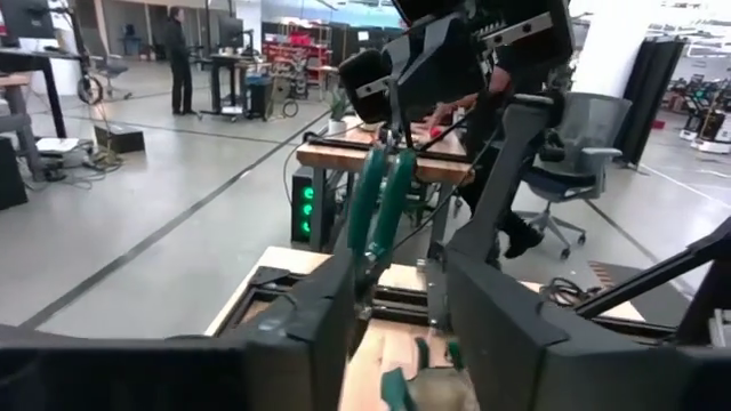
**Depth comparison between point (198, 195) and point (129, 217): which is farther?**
Point (198, 195).

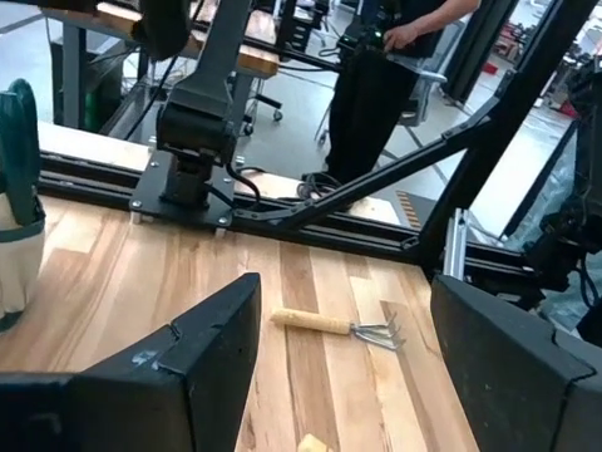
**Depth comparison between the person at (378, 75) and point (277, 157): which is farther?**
Point (277, 157).

